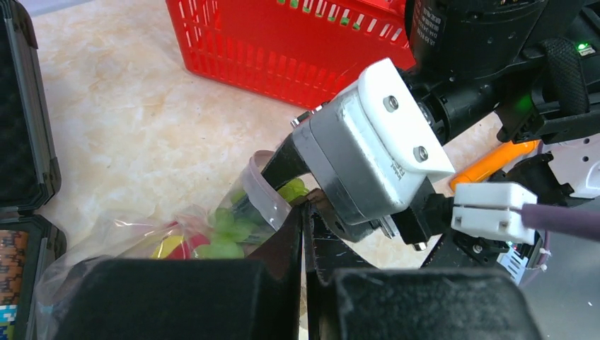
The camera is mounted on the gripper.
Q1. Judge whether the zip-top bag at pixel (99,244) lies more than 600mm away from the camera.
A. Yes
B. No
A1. B.

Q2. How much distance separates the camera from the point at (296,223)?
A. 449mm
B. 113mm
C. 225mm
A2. B.

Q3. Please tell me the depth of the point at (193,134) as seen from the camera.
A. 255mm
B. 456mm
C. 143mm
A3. B.

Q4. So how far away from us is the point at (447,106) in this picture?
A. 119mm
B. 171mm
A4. B.

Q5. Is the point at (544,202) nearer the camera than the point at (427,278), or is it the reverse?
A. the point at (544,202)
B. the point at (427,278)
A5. B.

